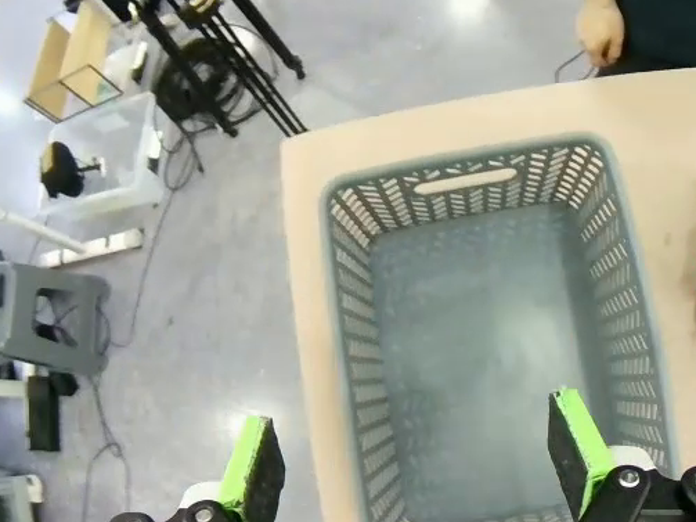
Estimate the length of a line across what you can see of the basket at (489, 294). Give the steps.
Real span ≈ 22.1 cm
Edges: (346, 383), (656, 336)
Span in the image = √((656 - 346)² + (383 - 336)²) = 314 px
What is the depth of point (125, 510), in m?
1.300
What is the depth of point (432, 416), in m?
0.438
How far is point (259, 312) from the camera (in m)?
1.395
